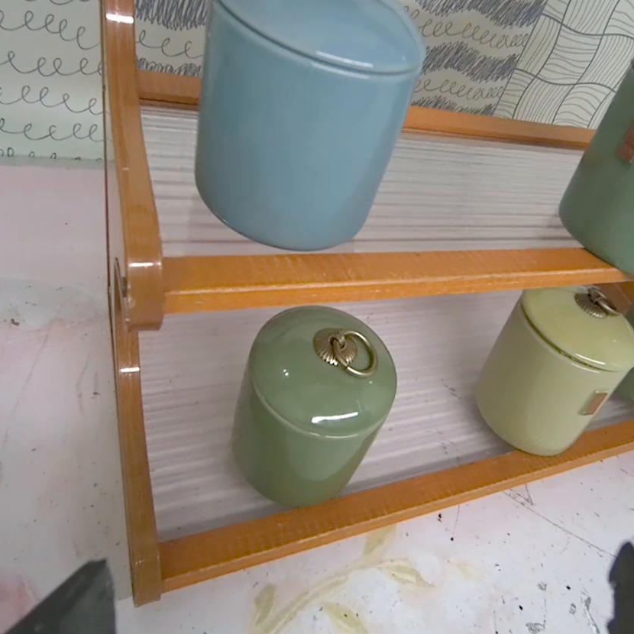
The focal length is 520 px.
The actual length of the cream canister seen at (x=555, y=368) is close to 4.3 inches.
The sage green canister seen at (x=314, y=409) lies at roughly 9.1 inches from the camera.
